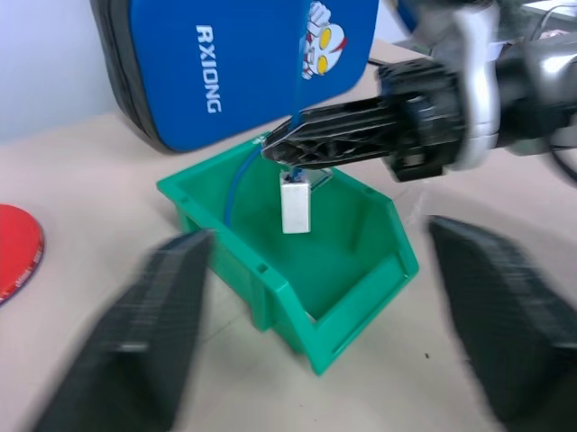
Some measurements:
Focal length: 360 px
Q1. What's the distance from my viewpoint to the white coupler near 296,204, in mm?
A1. 218 millimetres.

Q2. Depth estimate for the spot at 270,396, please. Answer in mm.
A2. 220 millimetres.

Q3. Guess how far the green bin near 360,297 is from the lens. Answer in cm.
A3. 23.1 centimetres.

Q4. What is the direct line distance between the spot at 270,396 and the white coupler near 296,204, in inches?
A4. 4.8 inches.

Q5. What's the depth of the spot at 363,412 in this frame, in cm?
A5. 21.3 centimetres.

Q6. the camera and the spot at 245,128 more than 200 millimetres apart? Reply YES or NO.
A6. YES.

